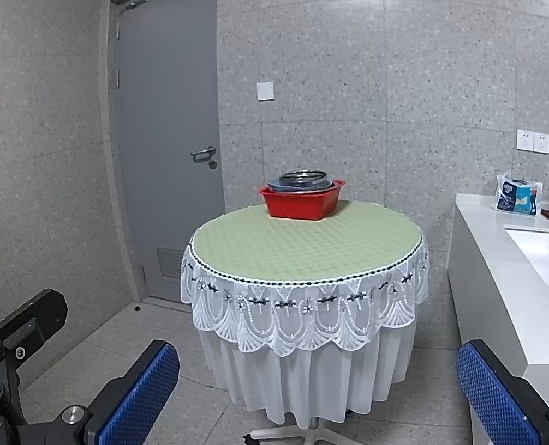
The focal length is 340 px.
| farther of pixel (422, 115) and pixel (102, 77) | pixel (102, 77) |
| pixel (445, 362)-pixel (510, 130) closer to camera | pixel (510, 130) |
| camera depth of pixel (542, 228) (meters) | 1.03 |
